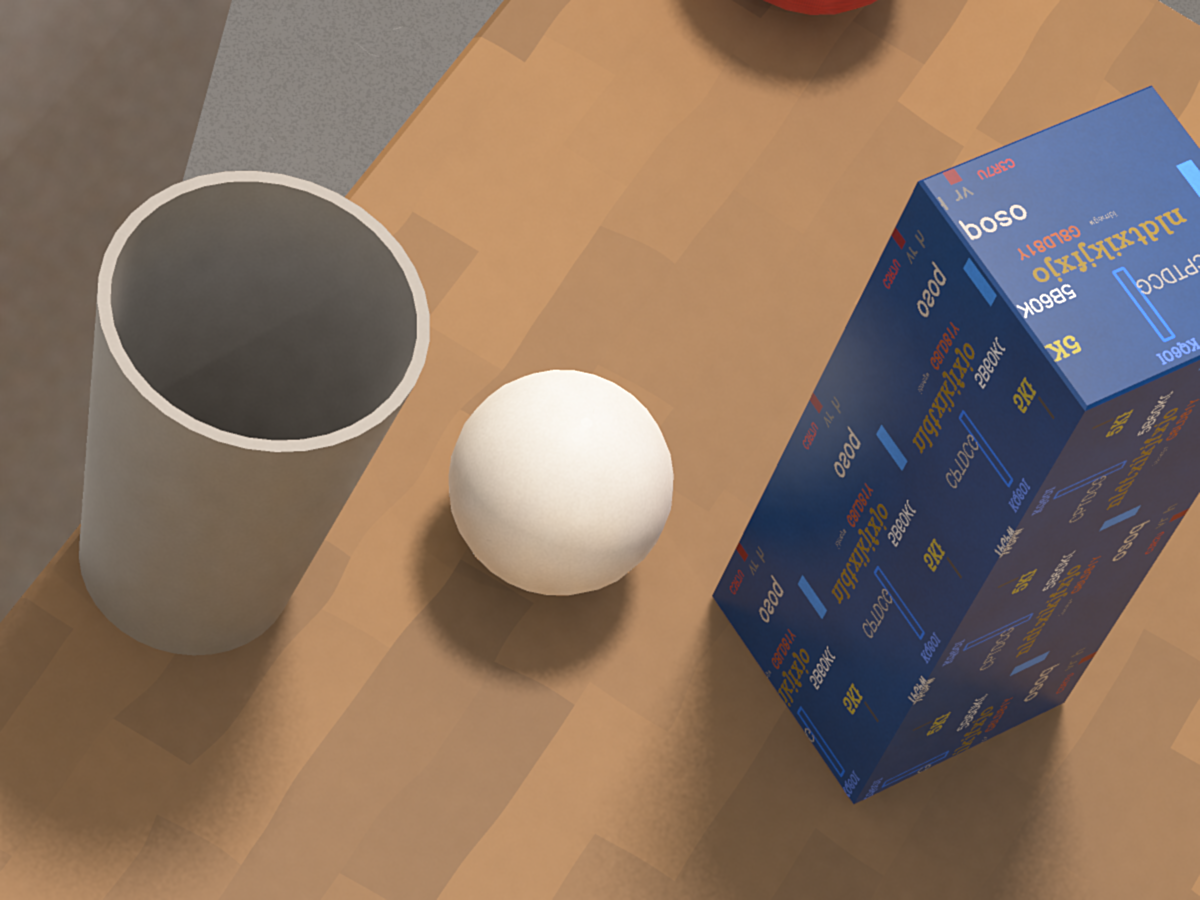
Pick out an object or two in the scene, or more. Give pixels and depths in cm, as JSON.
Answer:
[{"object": "ball", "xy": [560, 482], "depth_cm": 115.2}]

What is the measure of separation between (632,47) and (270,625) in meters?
0.220

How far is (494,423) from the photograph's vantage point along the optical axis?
3.815 feet

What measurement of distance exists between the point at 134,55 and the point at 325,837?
0.439 metres

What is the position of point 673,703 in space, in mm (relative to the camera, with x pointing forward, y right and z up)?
(1187, 19, -64)

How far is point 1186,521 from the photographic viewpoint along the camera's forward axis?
1.255 metres

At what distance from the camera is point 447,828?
115.3cm

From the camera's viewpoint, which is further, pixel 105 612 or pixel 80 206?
pixel 80 206

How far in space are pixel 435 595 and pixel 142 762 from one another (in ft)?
0.302

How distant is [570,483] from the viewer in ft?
3.780

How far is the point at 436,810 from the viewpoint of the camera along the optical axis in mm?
1155

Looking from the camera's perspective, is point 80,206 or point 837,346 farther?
point 80,206

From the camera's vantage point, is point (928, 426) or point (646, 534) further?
point (646, 534)

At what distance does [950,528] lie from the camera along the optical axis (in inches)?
43.13

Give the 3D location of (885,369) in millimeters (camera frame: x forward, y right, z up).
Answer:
(1094, 67, 19)

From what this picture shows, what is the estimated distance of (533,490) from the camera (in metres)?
1.153

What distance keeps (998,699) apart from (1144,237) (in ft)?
0.537

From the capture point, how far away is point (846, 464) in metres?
1.125
